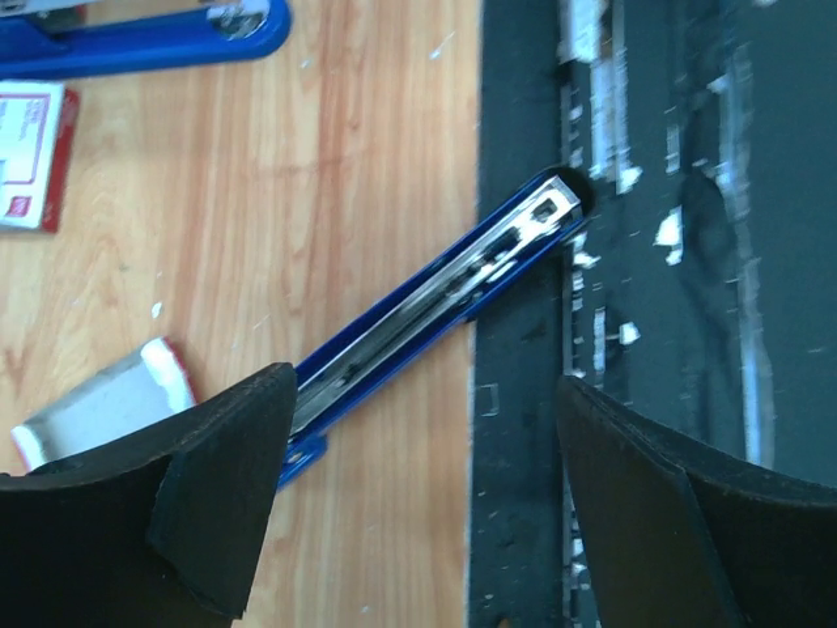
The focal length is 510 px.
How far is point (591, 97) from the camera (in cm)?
21.1
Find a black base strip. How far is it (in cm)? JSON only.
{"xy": [629, 327], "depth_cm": 19.6}
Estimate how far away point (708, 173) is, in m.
0.199
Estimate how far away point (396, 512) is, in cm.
19.7
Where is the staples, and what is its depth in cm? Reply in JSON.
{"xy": [98, 399], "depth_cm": 21.4}
